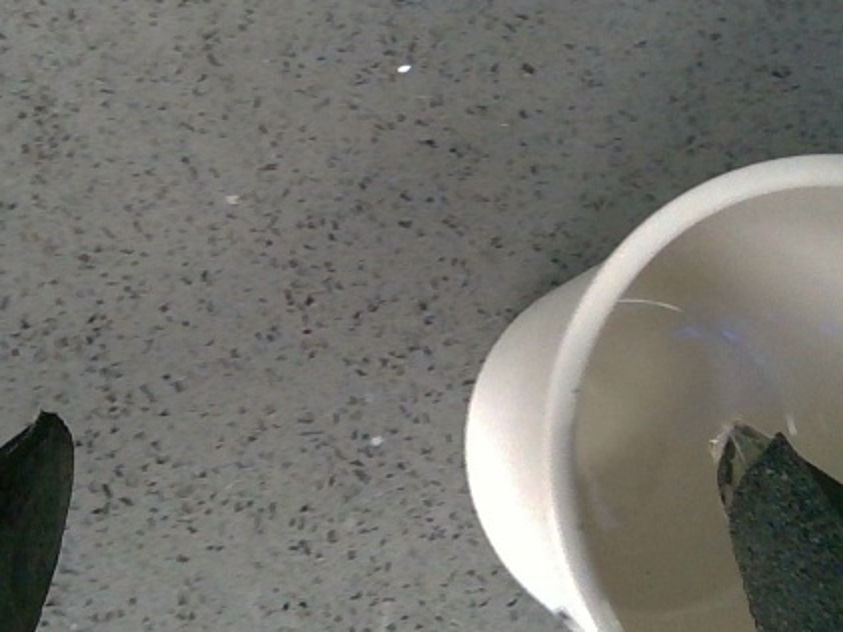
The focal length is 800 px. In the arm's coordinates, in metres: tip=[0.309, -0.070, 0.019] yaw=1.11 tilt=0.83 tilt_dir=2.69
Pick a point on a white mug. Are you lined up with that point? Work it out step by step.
White mug: pixel (786, 297)
Spot straight below the gripper: (347, 485)
Offset right in the picture ≈ 0.092 m
Offset up in the picture ≈ 0.039 m
Picture right, in the arm's axes = (cos(yaw), sin(yaw)) = (cos(1.11), sin(1.11)) = (0.445, 0.896)
Picture up, in the arm's axes = (-sin(yaw), cos(yaw)) = (-0.896, 0.445)
Move = offset right · picture right + offset up · picture up = 0.092 · (0.445, 0.896) + 0.039 · (-0.896, 0.445) = (0.006, 0.100) m
New position = tip + move = (0.309, -0.070) + (0.006, 0.100) = (0.315, 0.030) m
Length of the move = √(0.006² + 0.100²) = 0.100 m
Lined up (within 0.02 m)? 0.100 ≥ 0.02, so no
